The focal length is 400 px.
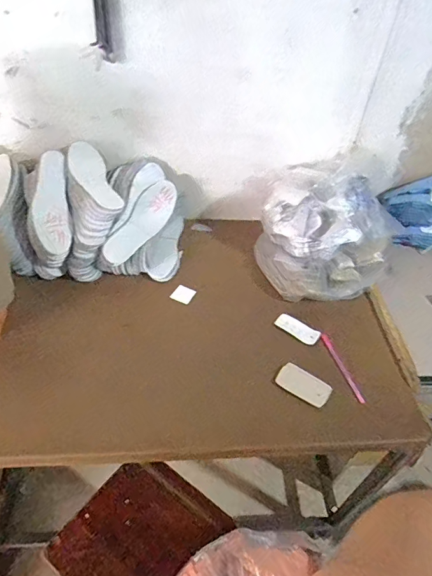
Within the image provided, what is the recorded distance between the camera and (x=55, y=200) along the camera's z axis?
0.958 metres

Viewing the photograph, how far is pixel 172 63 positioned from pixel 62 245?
50.3cm

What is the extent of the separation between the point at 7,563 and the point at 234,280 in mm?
1025

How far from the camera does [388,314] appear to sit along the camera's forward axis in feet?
3.296

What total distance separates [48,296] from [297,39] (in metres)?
0.898

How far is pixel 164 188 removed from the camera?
1.044m

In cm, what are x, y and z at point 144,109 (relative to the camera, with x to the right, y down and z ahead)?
(-18.3, -45.6, 101.5)

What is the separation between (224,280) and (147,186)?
0.317 metres

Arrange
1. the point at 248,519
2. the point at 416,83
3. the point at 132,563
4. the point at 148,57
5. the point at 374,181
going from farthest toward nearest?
the point at 248,519, the point at 374,181, the point at 416,83, the point at 148,57, the point at 132,563

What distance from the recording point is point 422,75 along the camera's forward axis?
100.8 centimetres

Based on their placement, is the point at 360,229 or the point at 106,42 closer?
the point at 106,42

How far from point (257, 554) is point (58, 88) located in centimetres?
106.9

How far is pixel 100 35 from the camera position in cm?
86.4

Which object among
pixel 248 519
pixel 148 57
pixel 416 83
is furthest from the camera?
pixel 248 519

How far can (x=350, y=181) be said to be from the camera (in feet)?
3.301

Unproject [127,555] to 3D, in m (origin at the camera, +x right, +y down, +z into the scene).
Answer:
(-0.183, 0.557, 0.824)

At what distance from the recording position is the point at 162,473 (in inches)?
36.65

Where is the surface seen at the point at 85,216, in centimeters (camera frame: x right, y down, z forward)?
(-30.2, -16.5, 91.4)

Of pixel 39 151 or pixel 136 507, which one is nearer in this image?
pixel 136 507

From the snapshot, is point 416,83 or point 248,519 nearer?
point 416,83

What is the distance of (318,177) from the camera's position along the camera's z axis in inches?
40.59

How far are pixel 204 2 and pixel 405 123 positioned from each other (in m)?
0.665

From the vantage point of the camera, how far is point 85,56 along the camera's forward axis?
901mm
